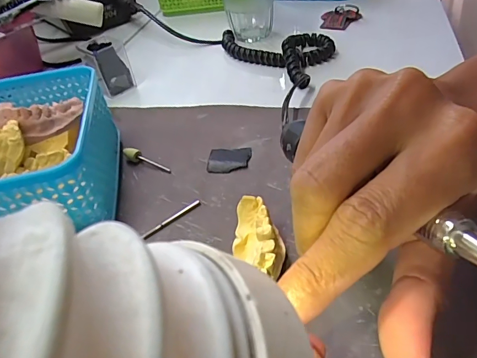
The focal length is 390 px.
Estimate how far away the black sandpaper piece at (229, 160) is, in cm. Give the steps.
Edge pixels: (207, 161), (250, 159)
Actual size ~ 3.3 cm
Size in the image = sqrt((250 - 207)**2 + (161 - 159)**2) = 43 px
Depth = focal length * actual size / size in the image = 390 * 3.3 / 43 = 29.9 cm
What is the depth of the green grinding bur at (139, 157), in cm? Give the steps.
Edge pixels: (123, 155), (170, 168)
Actual size ~ 3.7 cm
Size in the image = sqrt((170 - 123)**2 + (168 - 155)**2) = 49 px
Depth = focal length * actual size / size in the image = 390 * 3.7 / 49 = 29.4 cm
